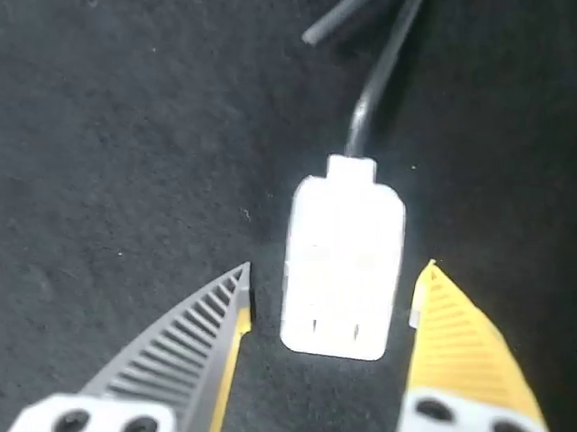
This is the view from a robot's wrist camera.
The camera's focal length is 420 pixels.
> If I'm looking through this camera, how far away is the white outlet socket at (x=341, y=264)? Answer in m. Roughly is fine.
Approx. 0.11 m.
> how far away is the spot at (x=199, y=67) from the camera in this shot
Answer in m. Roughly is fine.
Approx. 0.12 m.
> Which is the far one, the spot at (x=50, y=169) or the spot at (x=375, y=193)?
The spot at (x=50, y=169).
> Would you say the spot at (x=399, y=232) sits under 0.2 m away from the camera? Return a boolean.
True
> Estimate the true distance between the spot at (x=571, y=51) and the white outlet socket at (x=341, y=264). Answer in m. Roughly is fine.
Approx. 0.09 m.
